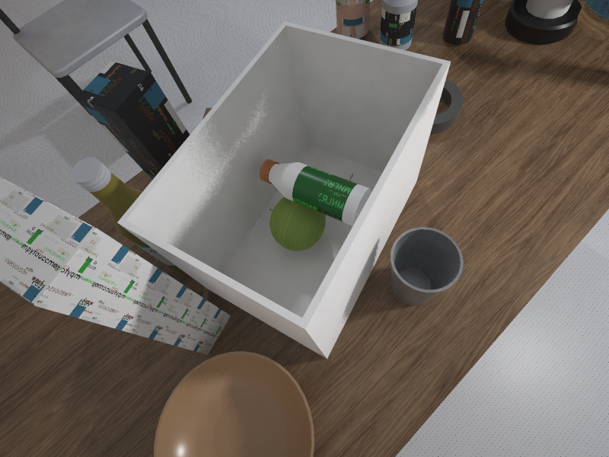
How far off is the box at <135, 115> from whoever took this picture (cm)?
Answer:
45.6
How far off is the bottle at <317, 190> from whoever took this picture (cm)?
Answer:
41.3
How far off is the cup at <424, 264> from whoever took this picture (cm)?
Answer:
46.1
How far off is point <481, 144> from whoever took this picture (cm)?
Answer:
55.9
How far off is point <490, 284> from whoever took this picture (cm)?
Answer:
46.2
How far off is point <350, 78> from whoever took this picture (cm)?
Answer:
42.7
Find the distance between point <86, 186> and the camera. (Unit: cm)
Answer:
33.4
